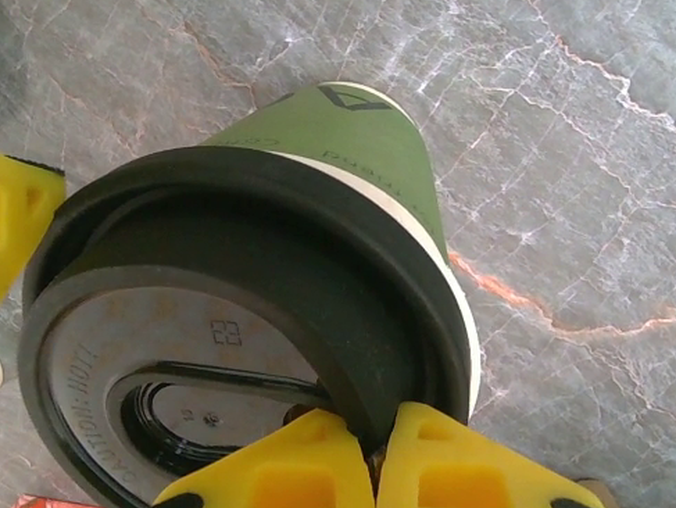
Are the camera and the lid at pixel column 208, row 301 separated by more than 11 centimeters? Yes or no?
no
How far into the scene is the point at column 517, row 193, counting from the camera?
19.3 centimeters
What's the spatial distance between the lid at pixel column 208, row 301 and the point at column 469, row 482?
4.4 centimeters
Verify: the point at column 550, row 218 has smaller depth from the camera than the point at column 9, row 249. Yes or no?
no
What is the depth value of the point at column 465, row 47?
17.3 centimeters
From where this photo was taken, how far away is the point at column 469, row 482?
7.2 centimeters
